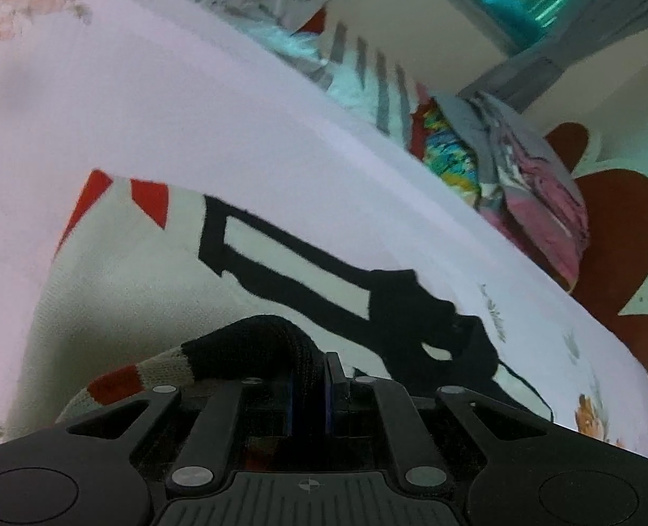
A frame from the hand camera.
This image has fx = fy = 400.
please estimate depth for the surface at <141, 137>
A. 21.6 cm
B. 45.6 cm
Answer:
A
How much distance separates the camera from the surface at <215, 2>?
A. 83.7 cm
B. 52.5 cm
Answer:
A
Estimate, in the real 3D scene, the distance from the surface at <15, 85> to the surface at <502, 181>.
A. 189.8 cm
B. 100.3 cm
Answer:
B
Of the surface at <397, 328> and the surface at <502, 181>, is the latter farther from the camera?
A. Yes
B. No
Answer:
A
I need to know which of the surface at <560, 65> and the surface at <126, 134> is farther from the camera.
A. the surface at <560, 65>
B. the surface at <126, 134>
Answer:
A
